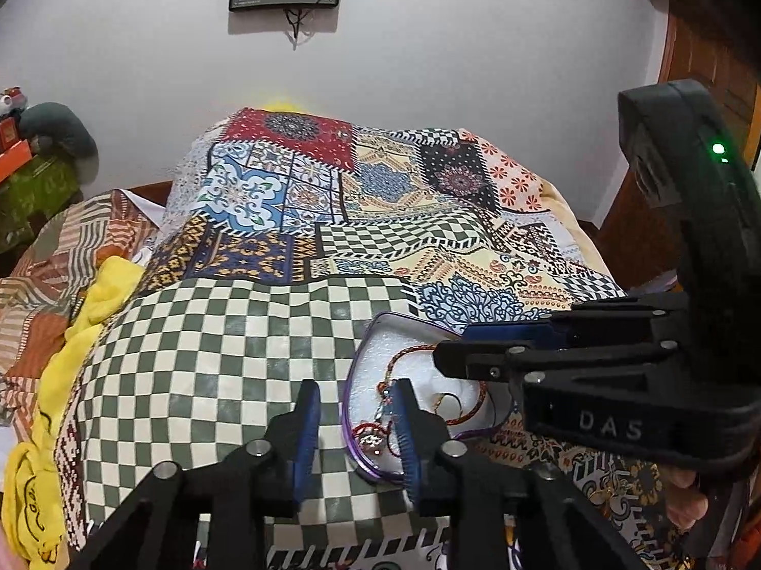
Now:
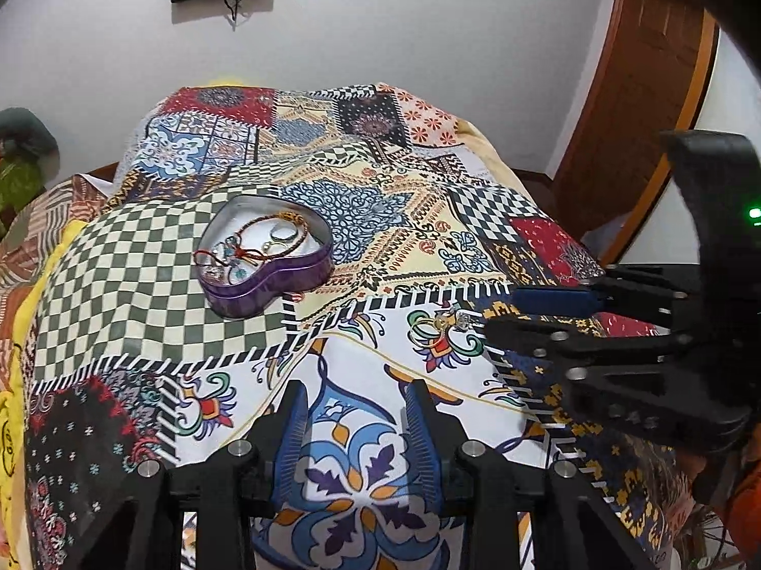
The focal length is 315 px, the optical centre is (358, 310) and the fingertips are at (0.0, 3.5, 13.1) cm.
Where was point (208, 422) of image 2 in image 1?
out of view
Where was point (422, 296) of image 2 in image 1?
[592, 464]
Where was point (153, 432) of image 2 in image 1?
out of view
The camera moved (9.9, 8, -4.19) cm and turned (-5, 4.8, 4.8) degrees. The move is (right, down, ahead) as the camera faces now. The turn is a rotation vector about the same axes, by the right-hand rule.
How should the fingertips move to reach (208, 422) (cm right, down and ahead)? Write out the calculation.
Match in image 1: out of view, so can't triangulate
Estimated depth ≈ 14.9 cm
Right of the camera ≈ -8.1 cm
Down from the camera ≈ 6.1 cm
Offset = (right, down, depth) − fingertips = (-8.1, 6.1, 14.9) − (0.0, 3.5, 13.1) = (-8.1, 2.6, 1.8) cm
Is that point where the fingertips would close? no
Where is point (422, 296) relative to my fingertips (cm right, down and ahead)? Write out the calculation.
Match in image 1: (592, 464)
Lens distortion: too large to triangulate
Estimated depth ≈ 19.8 cm
Right of the camera = (x − centre x) × depth ÷ focal length = (422 − 358) × 19.8 ÷ 315 = 4.0 cm
Down from the camera = (y − centre y) × depth ÷ focal length = (296 − 310) × 19.8 ÷ 315 = -0.9 cm
Offset = (right, down, depth) − fingertips = (4.0, -0.9, 19.8) − (0.0, 3.5, 13.1) = (4.0, -4.4, 6.7) cm
Is that point where the fingertips would close? no
